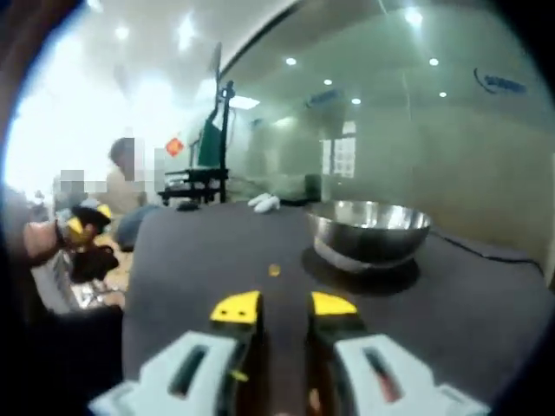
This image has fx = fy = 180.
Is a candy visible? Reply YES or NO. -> YES
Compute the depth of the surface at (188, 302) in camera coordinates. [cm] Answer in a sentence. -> The distance from the camera to the surface at (188, 302) comes out to 16.2 centimeters.
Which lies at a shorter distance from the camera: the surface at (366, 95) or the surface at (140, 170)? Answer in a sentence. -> Between the surface at (366, 95) and the surface at (140, 170), the one that comes first in depth is the surface at (366, 95).
